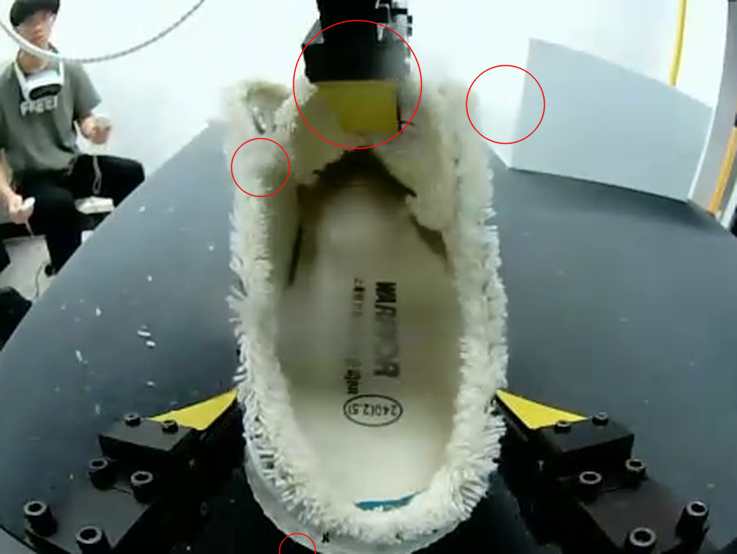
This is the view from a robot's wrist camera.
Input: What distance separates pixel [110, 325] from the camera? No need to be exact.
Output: 151 millimeters
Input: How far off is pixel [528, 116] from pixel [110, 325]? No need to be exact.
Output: 384 millimeters
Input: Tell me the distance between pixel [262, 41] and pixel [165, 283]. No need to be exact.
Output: 1489 millimeters
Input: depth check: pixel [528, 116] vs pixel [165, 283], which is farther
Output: pixel [528, 116]
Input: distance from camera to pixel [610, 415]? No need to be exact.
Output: 123 millimeters
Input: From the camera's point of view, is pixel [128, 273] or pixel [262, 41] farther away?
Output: pixel [262, 41]
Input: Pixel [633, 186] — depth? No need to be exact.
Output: 354 millimeters
